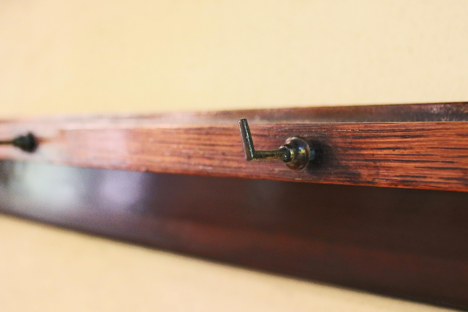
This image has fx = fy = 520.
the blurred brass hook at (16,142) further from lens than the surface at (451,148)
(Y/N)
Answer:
Y.
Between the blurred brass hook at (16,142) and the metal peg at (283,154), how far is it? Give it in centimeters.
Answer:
Close to 17.8 centimeters.
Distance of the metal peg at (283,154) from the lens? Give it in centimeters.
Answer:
It's roughly 19.4 centimeters from the lens.
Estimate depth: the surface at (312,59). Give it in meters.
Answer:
I'd say 0.267 meters.
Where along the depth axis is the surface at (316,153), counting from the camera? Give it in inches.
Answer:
Roughly 7.9 inches from the viewpoint.
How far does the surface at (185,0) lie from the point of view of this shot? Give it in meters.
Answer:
Its depth is about 0.314 meters.
